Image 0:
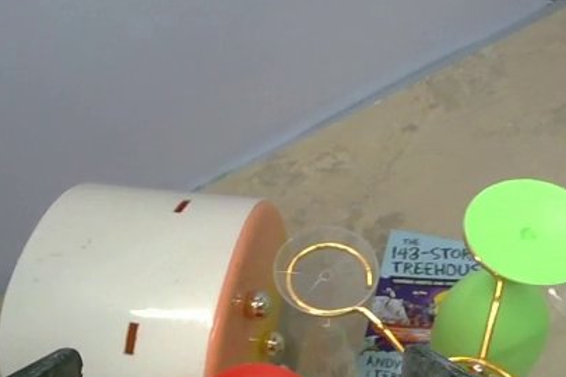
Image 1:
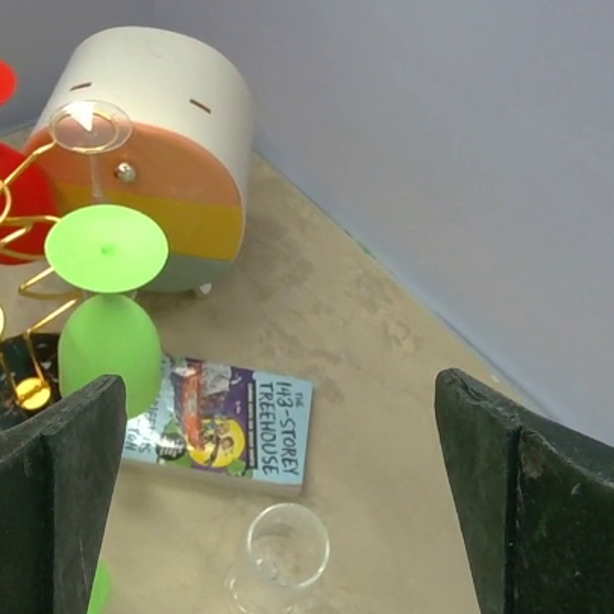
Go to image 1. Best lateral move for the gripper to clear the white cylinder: right.
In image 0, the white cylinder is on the left.
